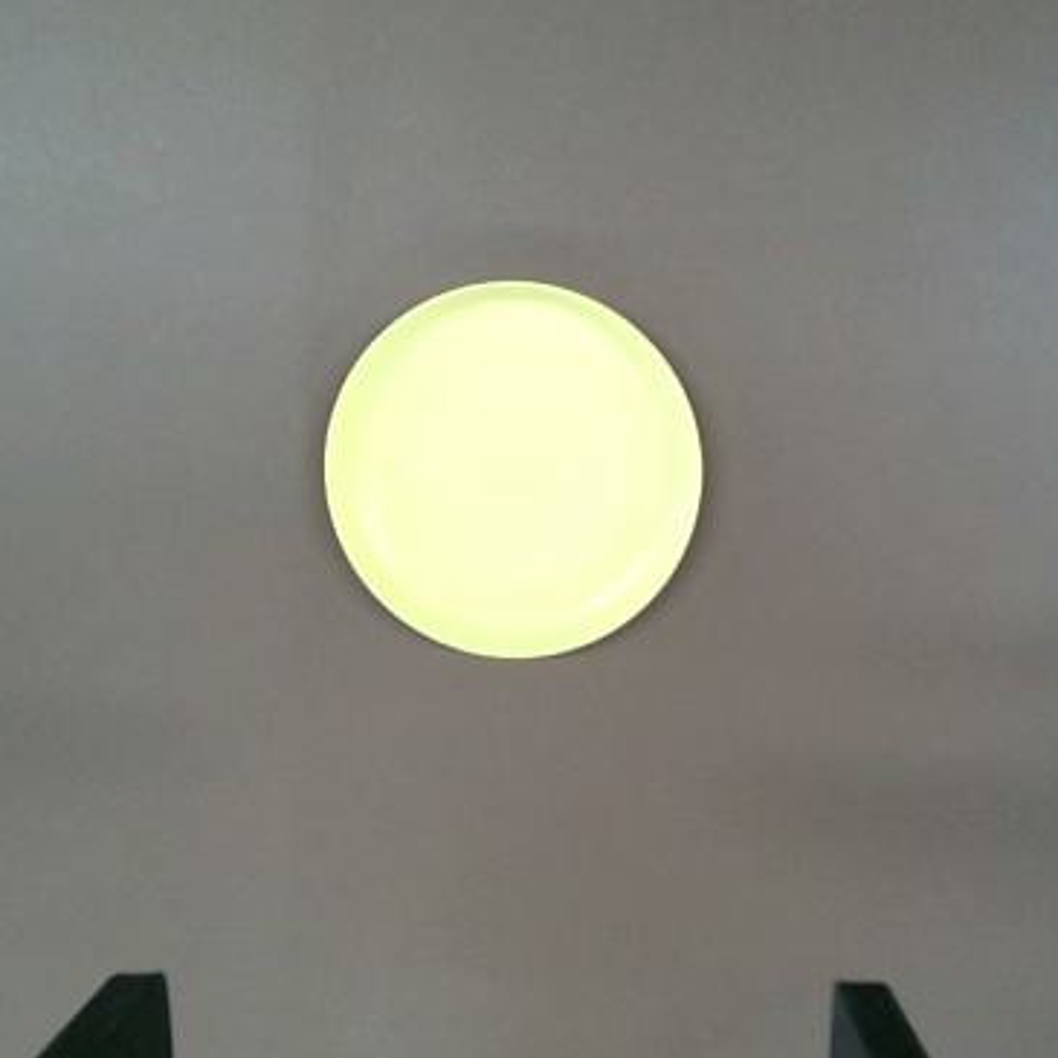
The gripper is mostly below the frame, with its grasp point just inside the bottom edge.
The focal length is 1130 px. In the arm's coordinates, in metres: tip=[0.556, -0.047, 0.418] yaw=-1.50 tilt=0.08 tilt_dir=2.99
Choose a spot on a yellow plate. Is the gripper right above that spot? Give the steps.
Yellow plate: at (511, 468)
Where the gripper would land: (570, 563)
Offset right in the picture: about -0.029 m
Offset up in the picture: about 0.049 m
Picture right, in the arm's axes = (cos(yaw), sin(yaw)) = (cos(-1.50), sin(-1.50)) = (0.071, -0.997)
Picture up, in the arm's axes = (-sin(yaw), cos(yaw)) = (0.997, 0.071)
Move = offset right * picture right + offset up * picture up = -0.029 * (0.071, -0.997) + 0.049 * (0.997, 0.071) = (0.047, 0.032) m
Goal = tip + move = (0.556, -0.047) + (0.047, 0.032) = (0.603, -0.015) m
Distance to move = sqrt(0.047^2 + 0.032^2) = 0.057 m
Lined up (within 0.02 m)? 0.057 >= 0.02, so no
